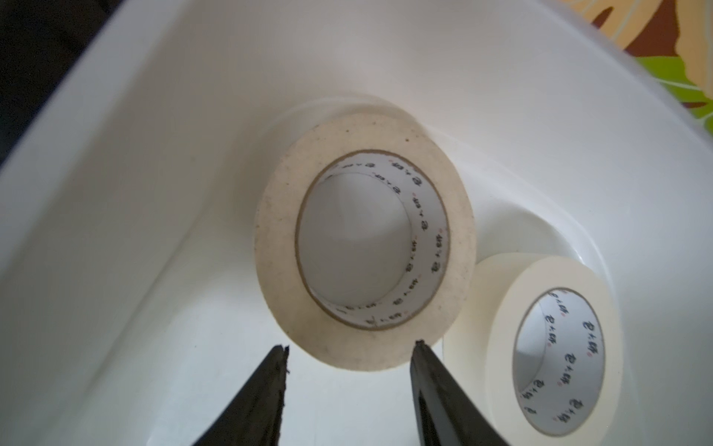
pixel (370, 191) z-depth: 15.8 centimetres
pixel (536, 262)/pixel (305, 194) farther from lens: Pixel (536, 262)
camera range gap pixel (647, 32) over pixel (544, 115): 6.1 centimetres
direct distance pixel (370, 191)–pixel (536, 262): 10.7 centimetres
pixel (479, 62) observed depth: 11.0 centimetres
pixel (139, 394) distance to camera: 10.9 centimetres
